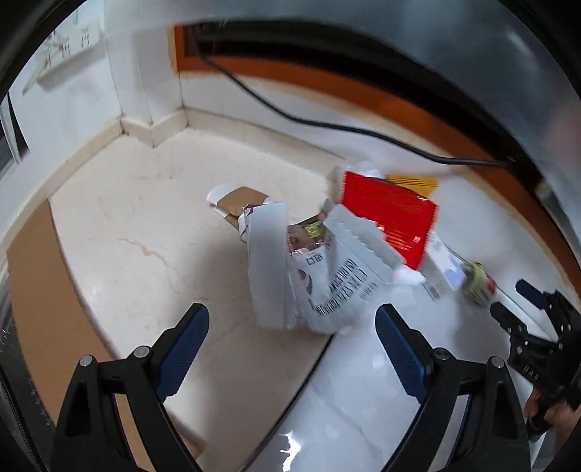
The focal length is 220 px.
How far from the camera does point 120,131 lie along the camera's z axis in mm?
339

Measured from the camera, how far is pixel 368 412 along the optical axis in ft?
0.479

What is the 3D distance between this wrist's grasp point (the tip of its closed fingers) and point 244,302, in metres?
0.076

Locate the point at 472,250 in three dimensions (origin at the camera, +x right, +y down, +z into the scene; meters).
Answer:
(0.251, 0.007, 0.229)

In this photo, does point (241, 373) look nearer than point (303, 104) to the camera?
Yes

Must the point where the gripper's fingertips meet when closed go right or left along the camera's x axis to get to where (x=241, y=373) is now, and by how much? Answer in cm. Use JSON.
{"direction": "left", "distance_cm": 4.0}

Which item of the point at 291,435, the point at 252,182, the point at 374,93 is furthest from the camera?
the point at 252,182

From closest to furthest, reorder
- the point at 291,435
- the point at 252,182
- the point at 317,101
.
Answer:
the point at 291,435 < the point at 317,101 < the point at 252,182

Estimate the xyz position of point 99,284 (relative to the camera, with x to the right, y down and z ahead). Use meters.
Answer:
(-0.208, 0.042, 0.176)

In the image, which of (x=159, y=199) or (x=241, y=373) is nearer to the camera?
(x=241, y=373)

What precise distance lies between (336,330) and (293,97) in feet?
0.848

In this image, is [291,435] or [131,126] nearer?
[291,435]

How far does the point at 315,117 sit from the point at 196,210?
17.8 centimetres

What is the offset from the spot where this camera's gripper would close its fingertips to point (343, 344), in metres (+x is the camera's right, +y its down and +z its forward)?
(0.049, 0.054, 0.053)

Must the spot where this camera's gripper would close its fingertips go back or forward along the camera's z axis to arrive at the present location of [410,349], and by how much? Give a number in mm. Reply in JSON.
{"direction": "back", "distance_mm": 61}

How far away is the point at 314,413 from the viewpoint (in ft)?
0.477

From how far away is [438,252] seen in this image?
0.204 m

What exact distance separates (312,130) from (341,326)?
0.226 m

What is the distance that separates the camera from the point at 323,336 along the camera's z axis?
18.5 centimetres

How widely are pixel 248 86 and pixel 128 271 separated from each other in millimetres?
268

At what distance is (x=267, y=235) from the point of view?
5.86 inches

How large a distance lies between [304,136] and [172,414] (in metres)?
0.332

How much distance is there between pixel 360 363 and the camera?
17.3cm

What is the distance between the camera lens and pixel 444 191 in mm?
208

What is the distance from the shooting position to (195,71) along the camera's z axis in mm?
249

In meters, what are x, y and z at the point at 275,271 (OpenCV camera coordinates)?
(-0.009, 0.016, 0.143)

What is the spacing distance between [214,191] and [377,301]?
0.738 feet
